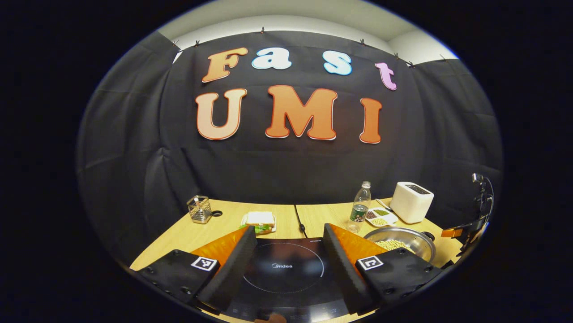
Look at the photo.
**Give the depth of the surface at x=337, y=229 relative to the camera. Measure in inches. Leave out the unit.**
4.9

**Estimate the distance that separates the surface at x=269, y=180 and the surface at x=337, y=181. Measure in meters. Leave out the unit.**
0.386

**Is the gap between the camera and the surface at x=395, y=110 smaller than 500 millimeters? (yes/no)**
No

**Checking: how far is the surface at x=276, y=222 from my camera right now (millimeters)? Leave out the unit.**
541

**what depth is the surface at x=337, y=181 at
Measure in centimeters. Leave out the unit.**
78.1

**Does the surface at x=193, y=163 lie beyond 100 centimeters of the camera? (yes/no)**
No

